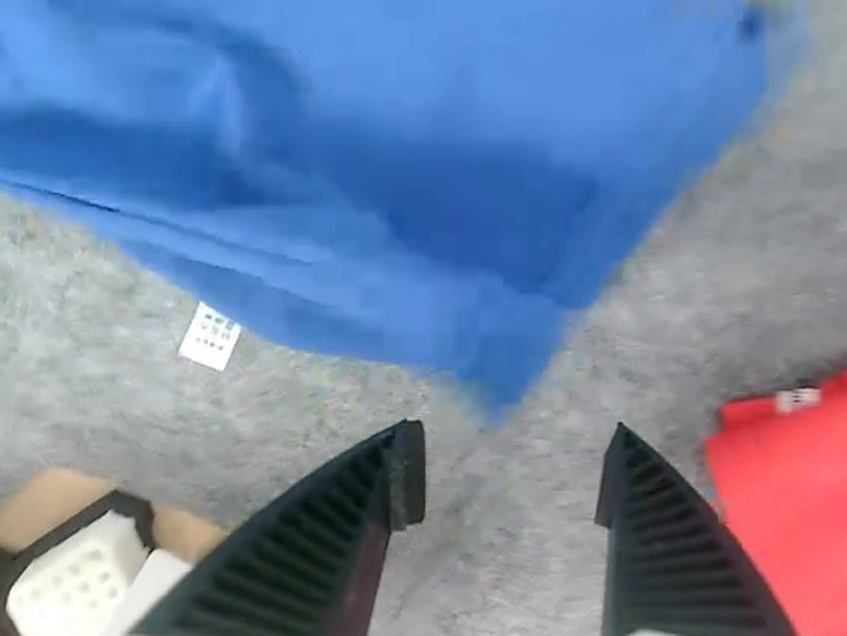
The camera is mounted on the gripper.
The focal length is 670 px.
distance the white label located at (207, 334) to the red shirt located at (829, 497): 8 in.
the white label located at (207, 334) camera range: 8 in.
